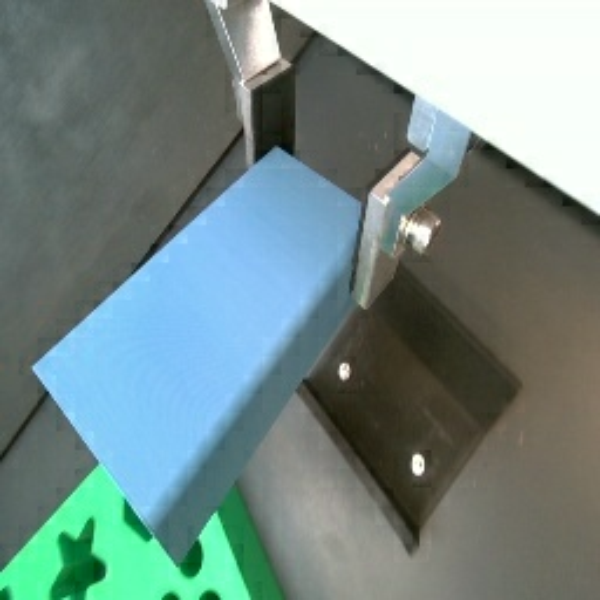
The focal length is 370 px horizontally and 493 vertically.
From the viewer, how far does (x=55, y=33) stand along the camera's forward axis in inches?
13.38

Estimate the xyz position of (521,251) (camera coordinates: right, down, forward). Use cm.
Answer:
(18.1, -3.0, 28.9)

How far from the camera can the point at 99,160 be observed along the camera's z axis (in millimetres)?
372

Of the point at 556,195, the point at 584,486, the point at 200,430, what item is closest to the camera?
the point at 200,430

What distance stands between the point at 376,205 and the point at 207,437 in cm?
7.2

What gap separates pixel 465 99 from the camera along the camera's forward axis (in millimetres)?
67

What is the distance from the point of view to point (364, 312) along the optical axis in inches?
12.22

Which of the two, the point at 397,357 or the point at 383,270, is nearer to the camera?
the point at 383,270

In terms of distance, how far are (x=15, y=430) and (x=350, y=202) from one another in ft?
1.45

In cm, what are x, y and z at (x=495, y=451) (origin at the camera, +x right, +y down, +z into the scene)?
(14.6, 8.0, 26.2)

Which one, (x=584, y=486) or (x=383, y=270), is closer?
(x=383, y=270)

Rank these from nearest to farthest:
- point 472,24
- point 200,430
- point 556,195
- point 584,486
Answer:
1. point 472,24
2. point 200,430
3. point 584,486
4. point 556,195

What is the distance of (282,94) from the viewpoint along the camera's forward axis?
5.99 inches

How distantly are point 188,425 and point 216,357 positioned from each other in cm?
1.7

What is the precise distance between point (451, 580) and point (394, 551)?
39 millimetres

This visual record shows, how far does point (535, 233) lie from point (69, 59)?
0.43 m

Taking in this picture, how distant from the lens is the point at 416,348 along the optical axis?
0.940 feet

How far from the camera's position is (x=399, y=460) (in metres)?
0.27

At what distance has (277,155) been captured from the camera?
15.7 centimetres

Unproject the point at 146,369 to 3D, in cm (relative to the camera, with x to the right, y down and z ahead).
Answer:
(-4.2, 1.4, 10.6)

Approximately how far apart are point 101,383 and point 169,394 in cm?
2.0

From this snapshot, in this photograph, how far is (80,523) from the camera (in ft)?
0.98

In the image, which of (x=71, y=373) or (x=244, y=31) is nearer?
(x=71, y=373)
